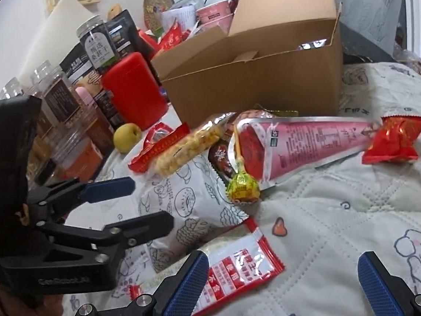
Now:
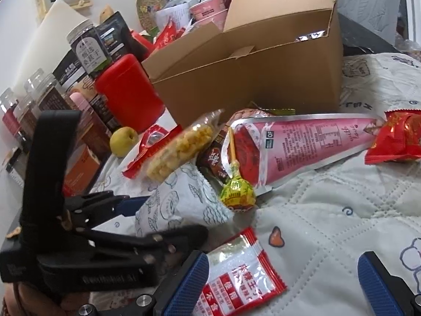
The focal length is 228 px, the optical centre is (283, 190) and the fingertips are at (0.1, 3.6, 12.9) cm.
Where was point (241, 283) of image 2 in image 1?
[242, 265]
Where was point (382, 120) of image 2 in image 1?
[378, 125]
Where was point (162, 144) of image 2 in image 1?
[168, 141]
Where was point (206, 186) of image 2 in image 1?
[219, 183]
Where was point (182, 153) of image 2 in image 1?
[192, 151]
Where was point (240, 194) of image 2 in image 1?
[245, 188]
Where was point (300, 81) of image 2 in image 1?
[303, 86]
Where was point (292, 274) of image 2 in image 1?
[294, 259]
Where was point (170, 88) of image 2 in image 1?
[176, 87]
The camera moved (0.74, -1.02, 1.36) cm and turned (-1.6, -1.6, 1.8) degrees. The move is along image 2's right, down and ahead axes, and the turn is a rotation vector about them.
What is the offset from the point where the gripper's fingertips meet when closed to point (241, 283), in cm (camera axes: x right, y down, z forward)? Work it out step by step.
Same point in image 1: (242, 265)
Lens distortion: too large to triangulate
Estimated depth ~ 14.6 cm
Right of the camera ~ -2.9 cm
Down from the camera ~ 6.4 cm
Offset = (right, down, depth) - fingertips = (-2.9, 6.4, 14.6) - (0.1, 3.6, 12.9) = (-3.0, 2.8, 1.7) cm
If I closed now, would that point be between the fingertips? no
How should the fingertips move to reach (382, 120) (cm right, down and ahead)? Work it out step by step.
Same point in image 1: (378, 125)
Lens distortion: too large to triangulate
Estimated depth ~ 19.6 cm
Right of the camera ~ 9.5 cm
Down from the camera ~ -6.6 cm
Offset = (right, down, depth) - fingertips = (9.5, -6.6, 19.6) - (0.1, 3.6, 12.9) = (9.4, -10.2, 6.7) cm
If I closed now, would that point be between the fingertips? no
